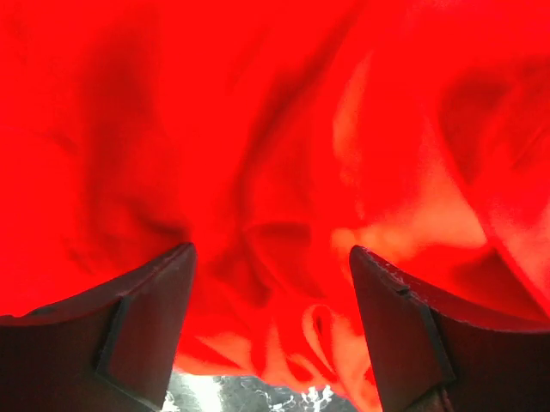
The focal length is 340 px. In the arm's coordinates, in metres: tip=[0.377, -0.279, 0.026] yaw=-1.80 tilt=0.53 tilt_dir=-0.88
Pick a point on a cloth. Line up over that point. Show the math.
Cloth: pixel (278, 135)
Going straight down, the gripper lands at: (271, 252)
Offset right in the image ≈ 0.003 m
Offset up in the image ≈ 0.052 m
Image right, in the arm's axes = (cos(yaw), sin(yaw)) = (cos(-1.80), sin(-1.80)) = (-0.227, -0.974)
Image up, in the arm's axes = (-sin(yaw), cos(yaw)) = (0.974, -0.227)
Move = offset right * image right + offset up * image up = 0.003 * (-0.227, -0.974) + 0.052 * (0.974, -0.227) = (0.050, -0.015) m
New position = tip + move = (0.377, -0.279) + (0.050, -0.015) = (0.427, -0.294) m
Distance to move = sqrt(0.050^2 + (-0.015)^2) = 0.052 m
Lined up before the move (within 0.02 m)? 0.052 >= 0.02, so no
